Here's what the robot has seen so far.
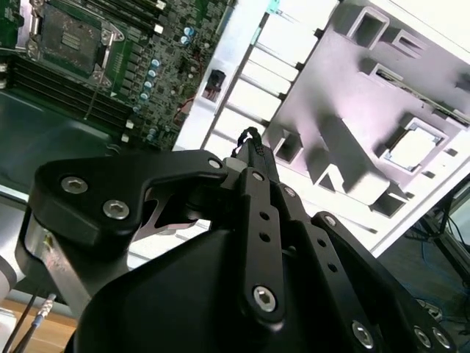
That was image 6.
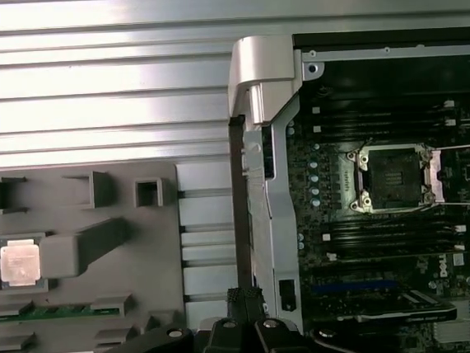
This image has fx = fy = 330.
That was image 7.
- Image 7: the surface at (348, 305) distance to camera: 31cm
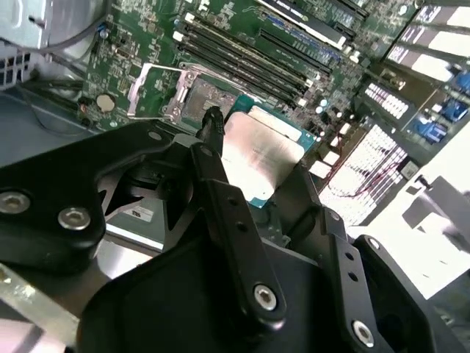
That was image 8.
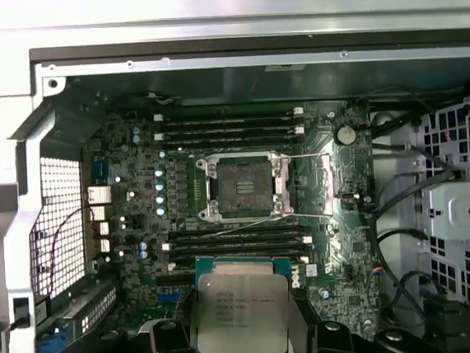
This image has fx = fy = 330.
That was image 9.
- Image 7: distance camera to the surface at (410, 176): 37cm
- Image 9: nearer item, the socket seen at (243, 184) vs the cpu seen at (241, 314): The cpu
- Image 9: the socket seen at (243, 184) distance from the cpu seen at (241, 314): 21cm
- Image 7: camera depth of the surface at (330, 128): 36cm
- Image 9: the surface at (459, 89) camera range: 35cm
